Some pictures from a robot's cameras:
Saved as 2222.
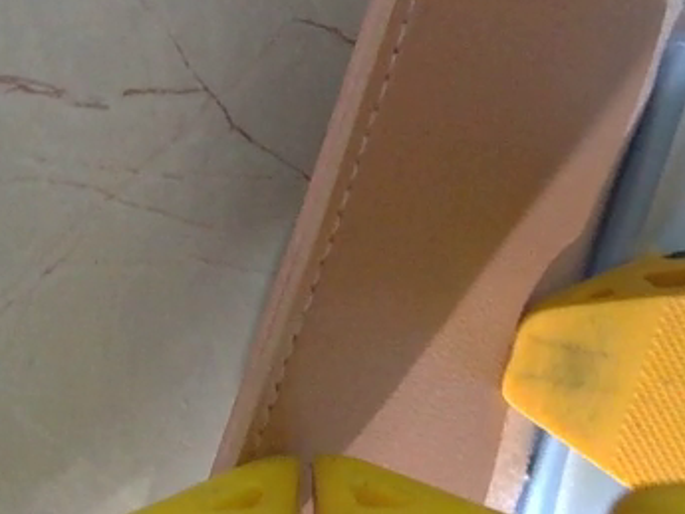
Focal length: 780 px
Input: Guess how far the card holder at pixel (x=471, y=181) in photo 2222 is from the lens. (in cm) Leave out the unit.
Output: 10.4
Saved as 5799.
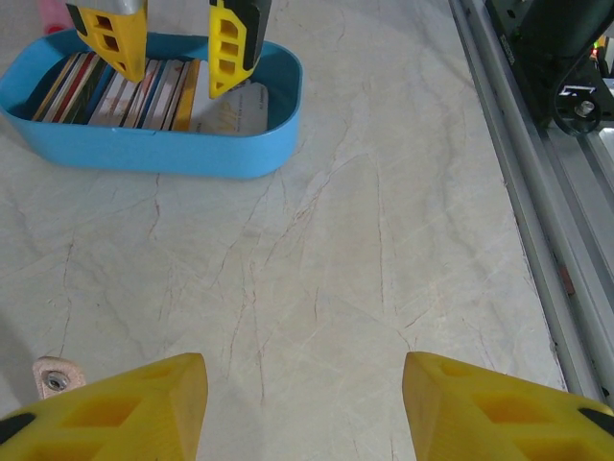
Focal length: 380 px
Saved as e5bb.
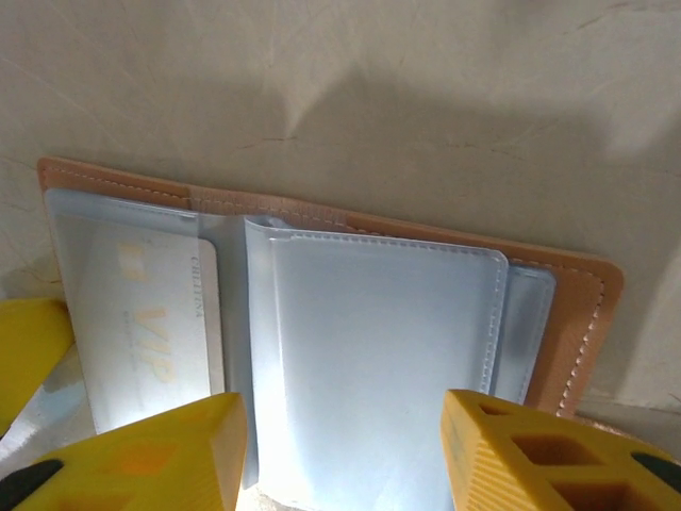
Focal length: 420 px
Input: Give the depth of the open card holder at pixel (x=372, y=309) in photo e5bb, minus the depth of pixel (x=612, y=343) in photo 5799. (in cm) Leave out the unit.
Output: -11.3
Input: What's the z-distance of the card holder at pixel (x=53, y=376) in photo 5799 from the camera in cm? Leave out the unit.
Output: 15.8
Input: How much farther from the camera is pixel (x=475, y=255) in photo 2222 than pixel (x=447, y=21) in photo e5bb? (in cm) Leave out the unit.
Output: 3.0
